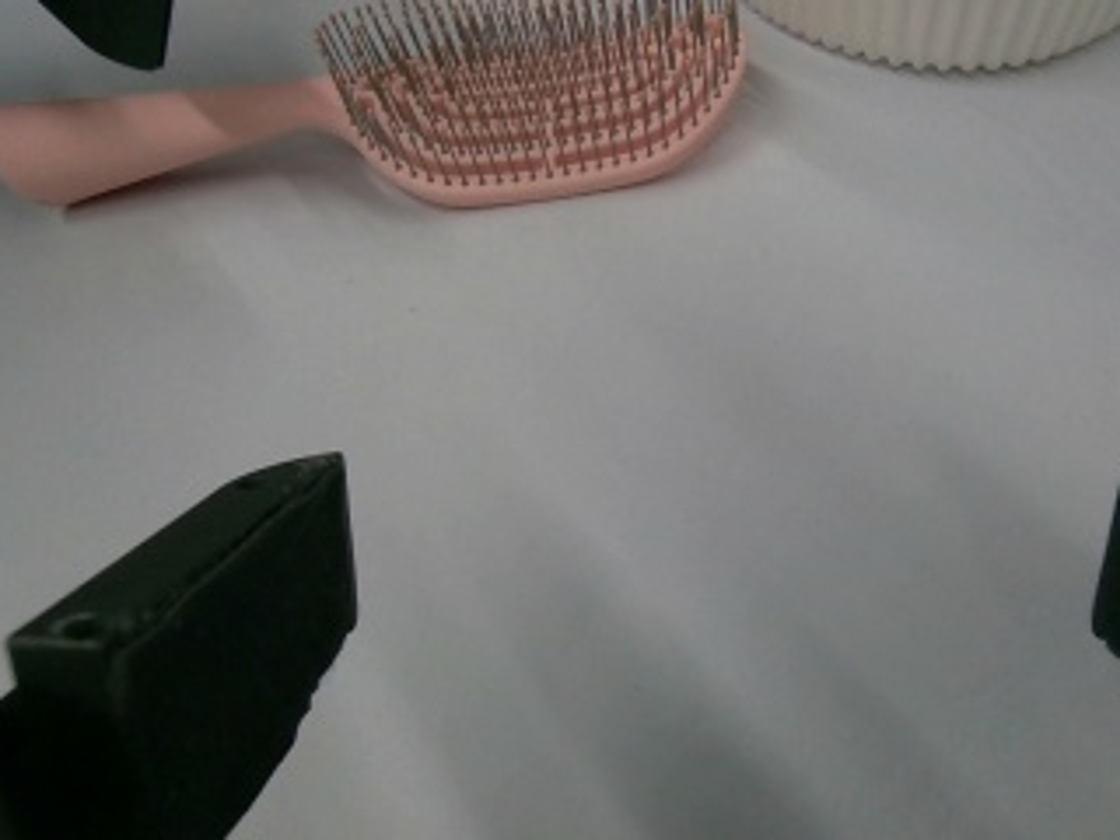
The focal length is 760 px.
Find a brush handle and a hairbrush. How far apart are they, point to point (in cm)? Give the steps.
Brush handle: at (78, 148), depth ≈ 22.2 cm
Hairbrush: at (505, 99), depth ≈ 22.6 cm
Gap in the image plane ≈ 12.6 cm
Depth gap = 22.6 - 22.2 = 0.4 cm
Distance = √(gap in the image plane² + depth gap²) = √(12.6² + 0.4²) = 12.6 cm
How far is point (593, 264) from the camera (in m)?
0.201
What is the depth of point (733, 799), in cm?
12.6
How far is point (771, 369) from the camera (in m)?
0.175
